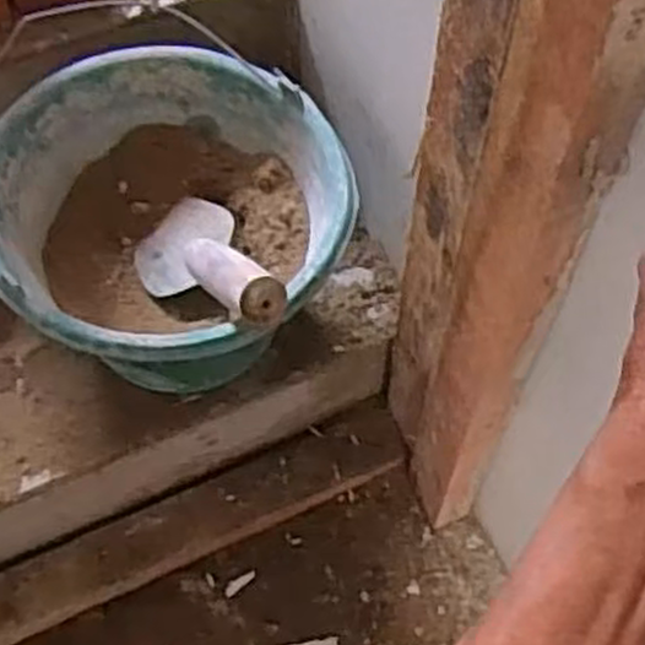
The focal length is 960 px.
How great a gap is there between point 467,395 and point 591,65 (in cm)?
33.7

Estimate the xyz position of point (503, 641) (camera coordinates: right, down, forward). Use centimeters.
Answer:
(5.4, 9.5, 28.3)

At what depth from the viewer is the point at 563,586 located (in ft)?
0.93

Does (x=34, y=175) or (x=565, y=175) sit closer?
(x=565, y=175)

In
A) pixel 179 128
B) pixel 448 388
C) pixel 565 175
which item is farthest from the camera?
pixel 179 128

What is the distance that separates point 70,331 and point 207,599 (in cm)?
35.3

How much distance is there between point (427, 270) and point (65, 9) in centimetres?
36.3

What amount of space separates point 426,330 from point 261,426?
0.21 meters

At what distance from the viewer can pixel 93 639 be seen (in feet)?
2.84

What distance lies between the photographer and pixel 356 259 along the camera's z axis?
2.853 ft

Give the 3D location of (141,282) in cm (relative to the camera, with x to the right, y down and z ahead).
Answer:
(-14.5, -3.2, 77.4)

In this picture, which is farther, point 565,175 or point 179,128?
point 179,128

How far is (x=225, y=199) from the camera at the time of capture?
0.79 m

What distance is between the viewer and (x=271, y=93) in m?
0.74

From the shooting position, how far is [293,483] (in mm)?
903

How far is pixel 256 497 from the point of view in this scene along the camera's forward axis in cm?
89.3

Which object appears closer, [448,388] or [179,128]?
[448,388]

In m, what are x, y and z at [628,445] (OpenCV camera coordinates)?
(0.093, 0.038, 0.289)

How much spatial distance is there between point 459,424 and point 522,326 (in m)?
0.16

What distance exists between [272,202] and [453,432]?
23.3 centimetres

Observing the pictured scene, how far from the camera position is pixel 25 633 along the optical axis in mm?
855

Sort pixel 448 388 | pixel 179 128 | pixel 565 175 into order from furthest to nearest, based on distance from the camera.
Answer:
pixel 179 128 > pixel 448 388 > pixel 565 175

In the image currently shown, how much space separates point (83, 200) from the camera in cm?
78.0
